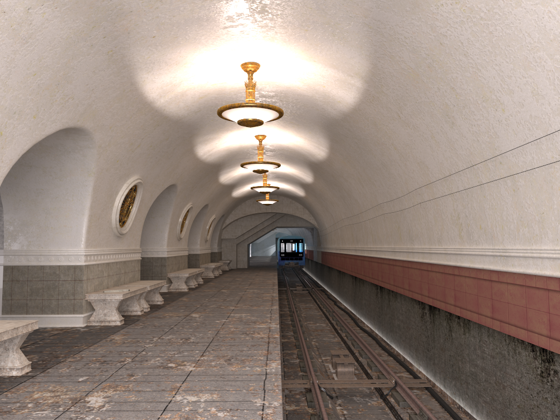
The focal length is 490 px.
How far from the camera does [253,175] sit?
18786mm

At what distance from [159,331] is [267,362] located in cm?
264

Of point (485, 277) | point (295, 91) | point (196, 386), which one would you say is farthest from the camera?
point (295, 91)

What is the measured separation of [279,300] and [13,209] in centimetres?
1408

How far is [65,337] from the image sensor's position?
6.93 metres

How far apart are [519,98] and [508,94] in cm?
14

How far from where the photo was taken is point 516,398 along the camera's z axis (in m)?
5.36

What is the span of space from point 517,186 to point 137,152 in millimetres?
6386

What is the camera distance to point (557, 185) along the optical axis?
4.25 m

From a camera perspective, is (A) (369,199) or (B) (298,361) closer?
(B) (298,361)

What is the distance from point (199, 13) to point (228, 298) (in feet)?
25.0

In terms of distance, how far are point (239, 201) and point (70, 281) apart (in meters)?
17.4

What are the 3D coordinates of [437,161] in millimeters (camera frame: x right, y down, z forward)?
(2159, -660, 6770)

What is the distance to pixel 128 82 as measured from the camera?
6.63 meters

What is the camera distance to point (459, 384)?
7033 millimetres

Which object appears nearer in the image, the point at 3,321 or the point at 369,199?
the point at 3,321

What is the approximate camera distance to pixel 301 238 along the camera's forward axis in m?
40.0

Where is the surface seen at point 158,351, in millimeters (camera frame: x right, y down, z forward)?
(-1461, 1705, 5942)

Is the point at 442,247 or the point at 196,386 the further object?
the point at 442,247

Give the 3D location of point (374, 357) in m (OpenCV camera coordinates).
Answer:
(1.81, 2.81, 9.43)

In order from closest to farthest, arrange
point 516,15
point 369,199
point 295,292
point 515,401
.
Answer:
1. point 516,15
2. point 515,401
3. point 369,199
4. point 295,292

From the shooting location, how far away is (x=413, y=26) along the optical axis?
16.2 feet

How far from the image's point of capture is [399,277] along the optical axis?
10.0 m
